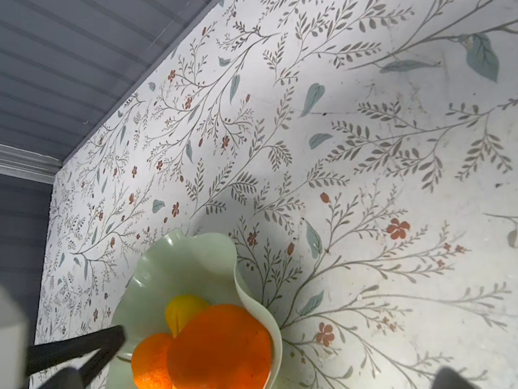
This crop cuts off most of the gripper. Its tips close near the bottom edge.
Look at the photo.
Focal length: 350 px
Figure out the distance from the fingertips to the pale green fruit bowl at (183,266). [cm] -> 24.2 cm
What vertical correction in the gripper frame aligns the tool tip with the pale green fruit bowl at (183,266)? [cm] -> Down 12.0 cm
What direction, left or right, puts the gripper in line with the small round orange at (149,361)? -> Left
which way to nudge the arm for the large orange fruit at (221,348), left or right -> Left
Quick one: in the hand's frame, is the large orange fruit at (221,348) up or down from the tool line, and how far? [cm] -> Down 11.8 cm
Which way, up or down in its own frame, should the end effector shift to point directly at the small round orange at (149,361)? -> Down
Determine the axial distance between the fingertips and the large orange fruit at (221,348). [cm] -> 11.1 cm
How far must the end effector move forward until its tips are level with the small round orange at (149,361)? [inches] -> 6.0 in
